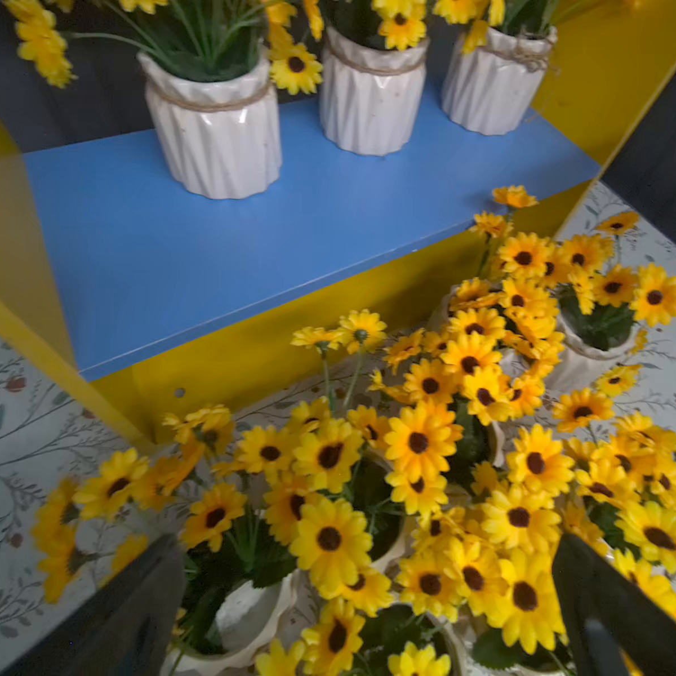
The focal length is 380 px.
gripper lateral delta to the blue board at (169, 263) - left 13.6 cm
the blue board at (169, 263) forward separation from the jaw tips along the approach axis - 19.4 cm
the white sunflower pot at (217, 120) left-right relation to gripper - left
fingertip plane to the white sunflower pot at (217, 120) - 22.5 cm
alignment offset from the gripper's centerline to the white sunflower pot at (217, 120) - left 9.9 cm and up 9.5 cm
